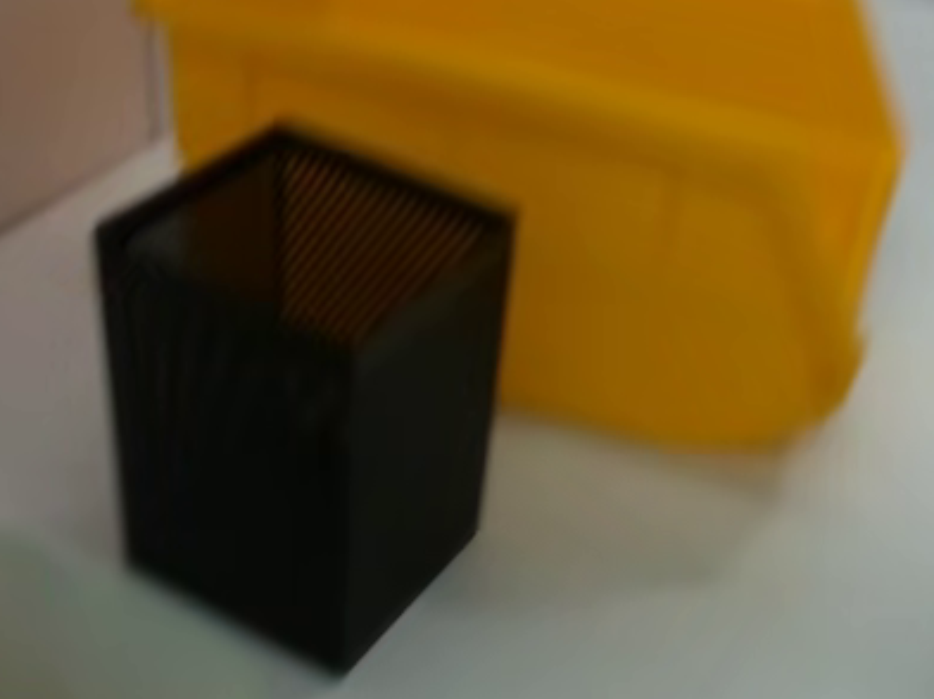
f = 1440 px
**I'd like the distance from the camera to the pen holder at pixel (303, 298).**
39.9 centimetres

**How much jaw opening does the pen holder at pixel (303, 298) require?**
9.8 centimetres

